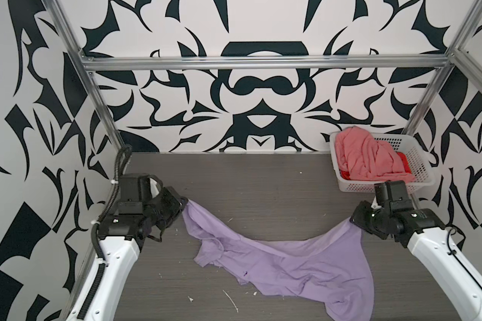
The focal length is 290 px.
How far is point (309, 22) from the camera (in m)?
0.875
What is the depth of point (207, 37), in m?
0.911
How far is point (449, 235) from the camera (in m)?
0.529
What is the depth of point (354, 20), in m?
0.868
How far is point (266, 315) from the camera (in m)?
0.826
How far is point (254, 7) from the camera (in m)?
0.841
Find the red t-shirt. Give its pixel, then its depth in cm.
(344, 174), 112.8 cm
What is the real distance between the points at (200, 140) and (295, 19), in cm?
59.1
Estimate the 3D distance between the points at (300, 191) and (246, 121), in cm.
35.6
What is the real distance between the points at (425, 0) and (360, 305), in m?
0.900
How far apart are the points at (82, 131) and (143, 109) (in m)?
0.232
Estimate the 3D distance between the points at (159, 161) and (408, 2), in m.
1.038
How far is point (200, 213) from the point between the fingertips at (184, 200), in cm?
6.5
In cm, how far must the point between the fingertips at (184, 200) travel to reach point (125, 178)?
23.8
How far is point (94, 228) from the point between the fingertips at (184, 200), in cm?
28.2
